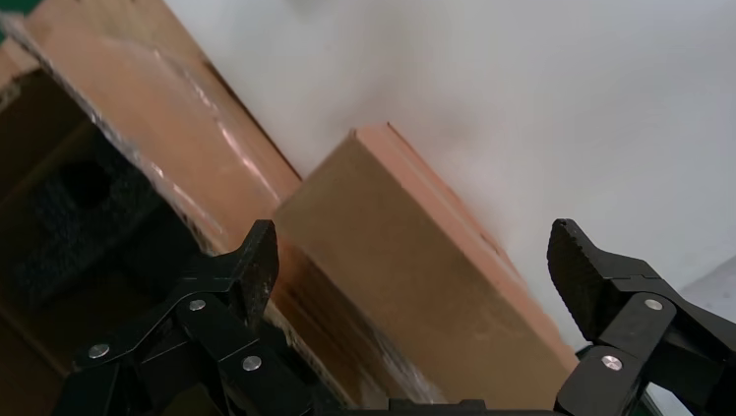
Is the surface at (357, 374) less than 0.16 metres from the camera? Return JSON.
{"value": false}
Is the surface at (361, 88) less than 0.57 metres from the camera? Return JSON.
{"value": true}
Is the surface at (509, 74) less than 0.2 metres from the camera? Return JSON.
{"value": false}
